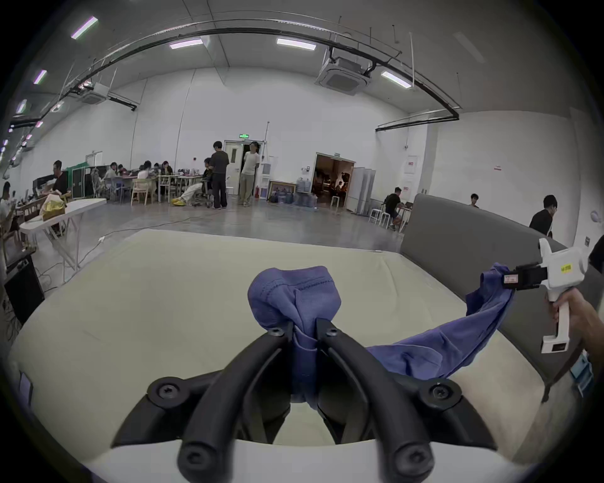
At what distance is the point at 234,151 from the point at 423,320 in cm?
704.0

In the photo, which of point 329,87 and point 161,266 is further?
point 329,87

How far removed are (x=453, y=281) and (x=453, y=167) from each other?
7331 mm

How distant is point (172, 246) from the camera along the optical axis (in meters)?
0.822

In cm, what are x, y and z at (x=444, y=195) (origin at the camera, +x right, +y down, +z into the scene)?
(572.5, -187.0, 555.6)

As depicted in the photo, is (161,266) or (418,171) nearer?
(161,266)

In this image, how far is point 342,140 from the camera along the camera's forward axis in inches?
248.17

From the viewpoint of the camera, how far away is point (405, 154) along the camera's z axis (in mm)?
6777

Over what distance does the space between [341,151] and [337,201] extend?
211.2 centimetres

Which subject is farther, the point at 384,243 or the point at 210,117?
the point at 210,117

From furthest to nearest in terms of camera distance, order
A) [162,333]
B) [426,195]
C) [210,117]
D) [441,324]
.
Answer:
[210,117], [426,195], [441,324], [162,333]

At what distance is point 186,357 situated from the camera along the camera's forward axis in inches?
12.30

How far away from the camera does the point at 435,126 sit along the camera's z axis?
530.2cm

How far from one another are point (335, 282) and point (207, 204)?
13.995 ft

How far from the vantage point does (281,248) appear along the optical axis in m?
1.059

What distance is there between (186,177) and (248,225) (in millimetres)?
2436

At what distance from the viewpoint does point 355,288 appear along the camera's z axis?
0.752 meters

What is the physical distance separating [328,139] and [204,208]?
520.1cm

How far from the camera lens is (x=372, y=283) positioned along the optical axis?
81.3 cm

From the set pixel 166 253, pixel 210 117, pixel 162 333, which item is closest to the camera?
pixel 162 333

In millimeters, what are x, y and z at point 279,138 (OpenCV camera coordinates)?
(-848, -3827, 5909)

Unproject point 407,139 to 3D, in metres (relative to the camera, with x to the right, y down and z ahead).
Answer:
(4.913, -4.781, 6.522)

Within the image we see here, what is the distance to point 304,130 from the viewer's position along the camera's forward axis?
19.506ft
